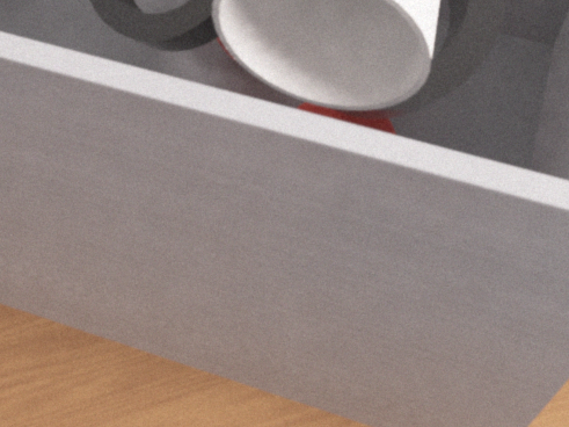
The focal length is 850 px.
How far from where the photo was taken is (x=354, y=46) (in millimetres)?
375

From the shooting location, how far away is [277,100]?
0.544 meters

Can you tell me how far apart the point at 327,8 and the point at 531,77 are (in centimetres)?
22.9

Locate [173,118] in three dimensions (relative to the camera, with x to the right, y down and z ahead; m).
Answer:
(-0.036, -0.030, 0.269)

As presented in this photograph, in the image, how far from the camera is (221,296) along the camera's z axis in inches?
14.41

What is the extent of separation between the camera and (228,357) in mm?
422

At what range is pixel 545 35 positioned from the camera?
572 mm

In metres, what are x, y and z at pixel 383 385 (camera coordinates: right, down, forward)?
(0.044, 0.078, 0.390)

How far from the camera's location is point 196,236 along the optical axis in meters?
0.328

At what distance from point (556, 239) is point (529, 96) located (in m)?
0.313

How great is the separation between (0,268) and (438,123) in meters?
0.280

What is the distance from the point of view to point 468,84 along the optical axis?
55.7 centimetres

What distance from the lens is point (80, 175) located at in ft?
1.043

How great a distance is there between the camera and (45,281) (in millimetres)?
416

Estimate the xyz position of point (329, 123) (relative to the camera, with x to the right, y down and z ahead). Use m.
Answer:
(0.014, -0.027, 0.260)
